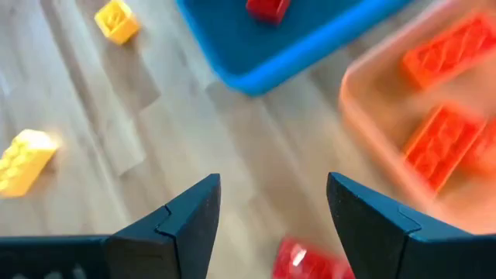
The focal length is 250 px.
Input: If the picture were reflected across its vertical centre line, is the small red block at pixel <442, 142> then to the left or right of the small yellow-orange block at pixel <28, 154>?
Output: left
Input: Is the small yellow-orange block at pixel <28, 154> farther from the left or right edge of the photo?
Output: right
